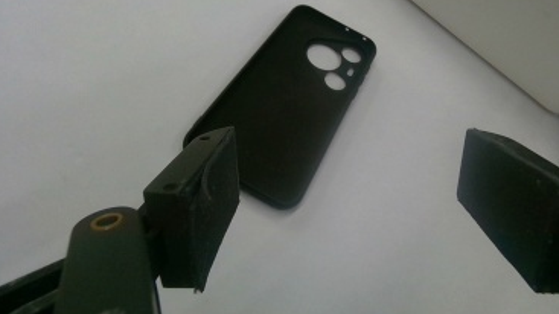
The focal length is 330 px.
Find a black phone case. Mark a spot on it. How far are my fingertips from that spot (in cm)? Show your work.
Where the fingertips would meet: pixel (344, 150), depth ~ 11.2 cm
Black phone case: pixel (282, 110), depth ~ 22.9 cm
Forward = object depth - fingertip depth = 22.9 - 11.2 = 11.7 cm
Right of the fingertips ~ -3.3 cm
Down from the fingertips ~ -2.6 cm
Total distance = sqrt(forward**2 + right**2 + down**2) = sqrt(11.7**2 + (-3.3)**2 + (-2.6)**2) = 12.4 cm
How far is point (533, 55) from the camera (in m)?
0.293
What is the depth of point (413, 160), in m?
0.244
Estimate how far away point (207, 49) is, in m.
0.242
